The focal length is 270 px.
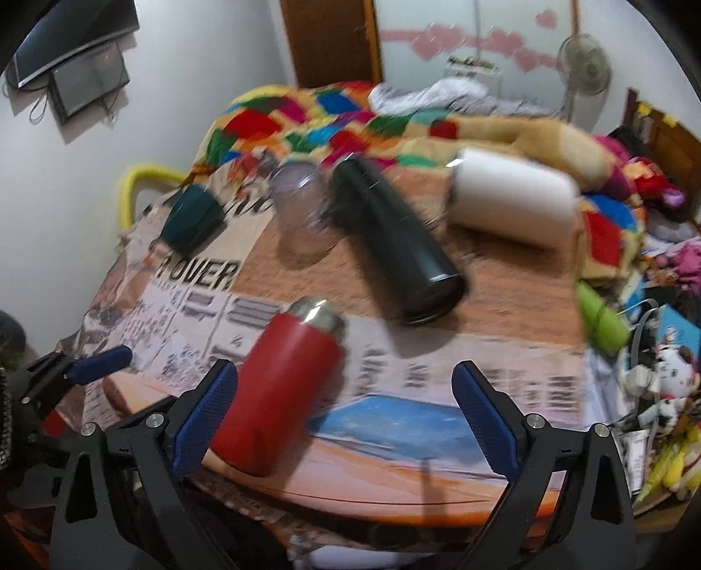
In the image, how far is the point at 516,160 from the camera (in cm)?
20.7

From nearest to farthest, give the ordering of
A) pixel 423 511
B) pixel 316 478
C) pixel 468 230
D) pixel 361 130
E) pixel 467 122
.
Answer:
pixel 423 511, pixel 316 478, pixel 468 230, pixel 467 122, pixel 361 130

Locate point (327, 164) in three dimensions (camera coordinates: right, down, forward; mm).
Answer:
(-31, -266, 533)

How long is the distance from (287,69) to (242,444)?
3.079m

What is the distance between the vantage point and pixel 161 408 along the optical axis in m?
0.117

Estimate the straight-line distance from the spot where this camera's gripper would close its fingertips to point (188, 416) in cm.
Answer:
7.7

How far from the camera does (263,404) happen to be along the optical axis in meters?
0.146

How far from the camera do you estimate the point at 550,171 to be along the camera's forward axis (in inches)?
7.58

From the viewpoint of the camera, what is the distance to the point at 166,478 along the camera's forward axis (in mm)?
46

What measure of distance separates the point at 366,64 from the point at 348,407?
2.785 metres

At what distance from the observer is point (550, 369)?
0.560ft

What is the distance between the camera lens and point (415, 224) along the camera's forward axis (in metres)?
0.204

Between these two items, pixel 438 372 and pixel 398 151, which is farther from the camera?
pixel 398 151

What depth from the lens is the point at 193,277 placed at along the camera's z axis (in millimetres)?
303

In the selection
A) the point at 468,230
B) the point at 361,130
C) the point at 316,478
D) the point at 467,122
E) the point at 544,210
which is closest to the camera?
the point at 316,478

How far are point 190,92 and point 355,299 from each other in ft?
5.928

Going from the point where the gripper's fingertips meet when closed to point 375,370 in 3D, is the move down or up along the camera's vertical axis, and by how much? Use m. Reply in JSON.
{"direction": "down", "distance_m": 0.026}

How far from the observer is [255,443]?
0.448ft

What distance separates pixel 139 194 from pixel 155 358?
129.3cm

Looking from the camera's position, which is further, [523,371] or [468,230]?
[468,230]

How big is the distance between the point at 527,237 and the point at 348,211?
187mm

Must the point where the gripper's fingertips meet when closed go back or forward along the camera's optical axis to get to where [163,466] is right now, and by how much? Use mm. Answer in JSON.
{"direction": "back", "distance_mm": 80}

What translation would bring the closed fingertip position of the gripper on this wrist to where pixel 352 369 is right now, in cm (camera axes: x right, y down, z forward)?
(0.7, 2.6, 7.8)

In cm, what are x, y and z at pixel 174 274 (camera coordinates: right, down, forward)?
(-22.6, -2.1, 31.5)

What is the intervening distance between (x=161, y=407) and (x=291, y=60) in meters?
3.046

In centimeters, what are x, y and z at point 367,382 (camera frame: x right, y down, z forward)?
(2.0, 7.1, 19.9)

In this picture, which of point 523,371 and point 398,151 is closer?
point 523,371
